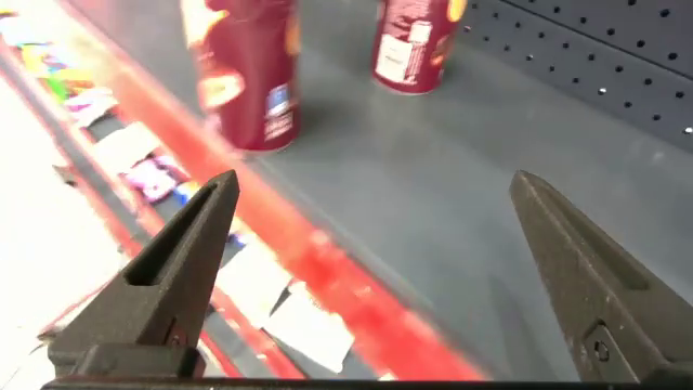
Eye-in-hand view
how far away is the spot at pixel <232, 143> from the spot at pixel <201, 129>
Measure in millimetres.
40
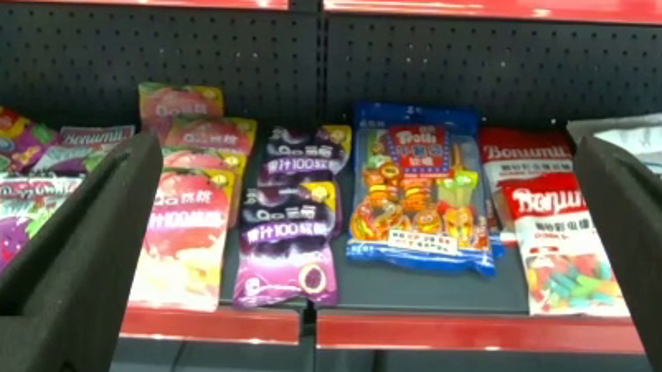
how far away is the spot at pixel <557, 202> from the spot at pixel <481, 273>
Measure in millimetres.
121
